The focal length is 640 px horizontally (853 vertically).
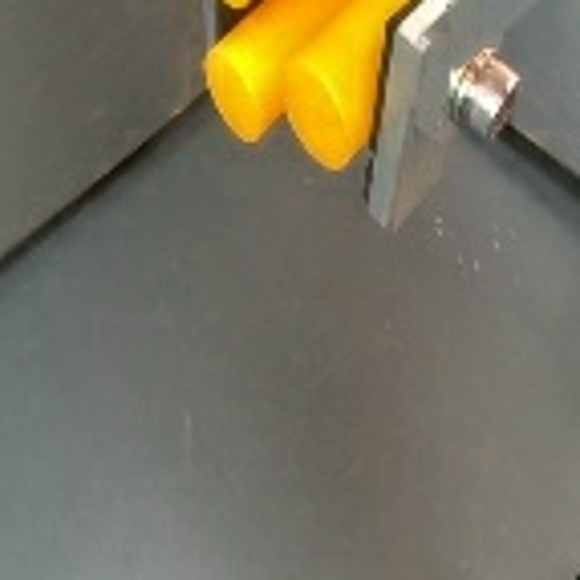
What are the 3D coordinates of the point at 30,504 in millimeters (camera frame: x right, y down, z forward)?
(-88, 54, 216)

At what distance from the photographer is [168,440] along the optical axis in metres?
0.228

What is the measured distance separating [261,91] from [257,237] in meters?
0.139

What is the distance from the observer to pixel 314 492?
223 mm

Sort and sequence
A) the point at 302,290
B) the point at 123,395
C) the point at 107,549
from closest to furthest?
1. the point at 107,549
2. the point at 123,395
3. the point at 302,290

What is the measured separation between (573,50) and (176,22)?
175 mm

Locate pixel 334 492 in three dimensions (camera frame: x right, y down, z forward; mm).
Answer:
(15, 52, 223)

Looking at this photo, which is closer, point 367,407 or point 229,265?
point 367,407

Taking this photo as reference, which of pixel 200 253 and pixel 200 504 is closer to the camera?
pixel 200 504

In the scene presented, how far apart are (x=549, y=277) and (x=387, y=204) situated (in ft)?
0.521

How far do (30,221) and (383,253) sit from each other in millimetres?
144

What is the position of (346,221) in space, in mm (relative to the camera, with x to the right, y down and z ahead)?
(24, -22, 272)

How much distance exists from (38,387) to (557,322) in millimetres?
201

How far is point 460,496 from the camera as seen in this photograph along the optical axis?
0.735 feet

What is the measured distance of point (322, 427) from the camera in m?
0.233

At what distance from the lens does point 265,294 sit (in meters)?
0.256

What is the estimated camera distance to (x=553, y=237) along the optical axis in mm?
273

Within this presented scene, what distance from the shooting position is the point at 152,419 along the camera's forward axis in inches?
9.10

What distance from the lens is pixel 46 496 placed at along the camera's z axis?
0.716 feet

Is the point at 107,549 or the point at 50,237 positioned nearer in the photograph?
the point at 107,549

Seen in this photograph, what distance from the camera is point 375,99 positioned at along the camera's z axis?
125 mm

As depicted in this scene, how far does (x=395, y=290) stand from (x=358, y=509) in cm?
7.0

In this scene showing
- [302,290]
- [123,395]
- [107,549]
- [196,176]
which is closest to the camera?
[107,549]
